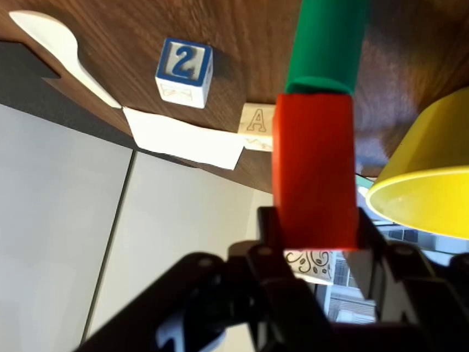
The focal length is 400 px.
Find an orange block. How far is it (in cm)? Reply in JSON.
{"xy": [313, 119], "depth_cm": 15.5}
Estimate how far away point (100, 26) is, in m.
0.259
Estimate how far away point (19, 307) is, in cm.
150.7
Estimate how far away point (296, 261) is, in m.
0.493
